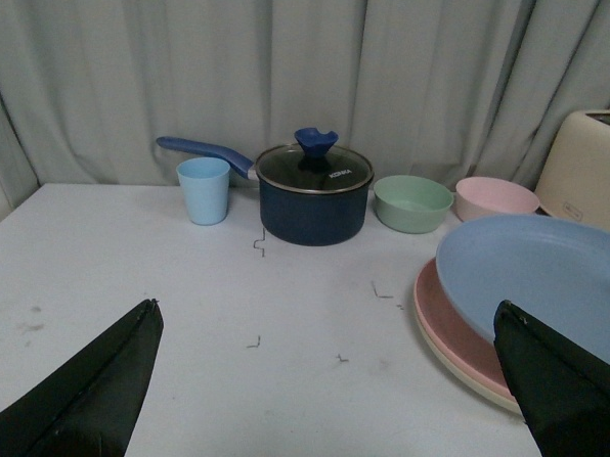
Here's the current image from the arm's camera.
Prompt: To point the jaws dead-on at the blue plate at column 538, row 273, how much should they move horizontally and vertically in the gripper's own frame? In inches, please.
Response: right 10.5 / down 7.9

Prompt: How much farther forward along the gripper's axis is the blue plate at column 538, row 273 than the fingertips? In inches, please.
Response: 10.6

